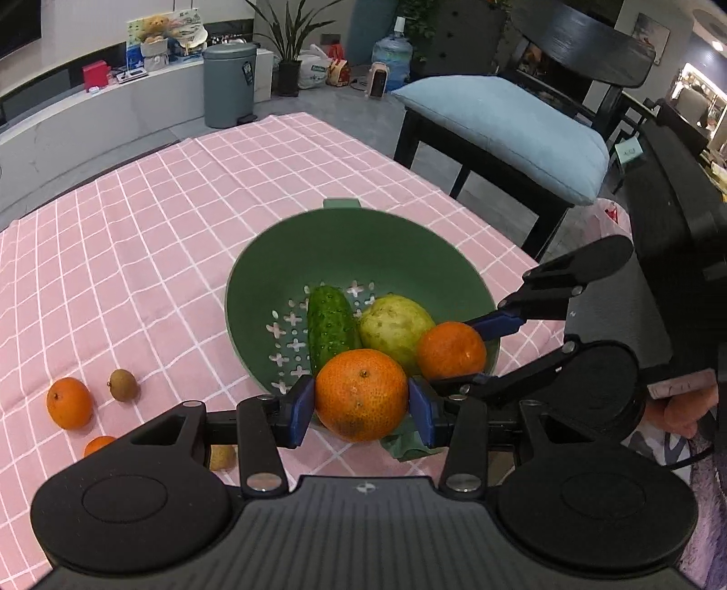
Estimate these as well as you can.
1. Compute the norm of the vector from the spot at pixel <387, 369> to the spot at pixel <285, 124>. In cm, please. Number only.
56.5
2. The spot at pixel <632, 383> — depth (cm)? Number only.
9.8
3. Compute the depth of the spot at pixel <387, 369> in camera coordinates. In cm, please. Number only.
14.5
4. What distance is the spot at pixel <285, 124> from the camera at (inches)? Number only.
21.7
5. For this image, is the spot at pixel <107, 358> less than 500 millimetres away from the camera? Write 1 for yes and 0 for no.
1
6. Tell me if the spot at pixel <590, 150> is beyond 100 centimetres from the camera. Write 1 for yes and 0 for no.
0
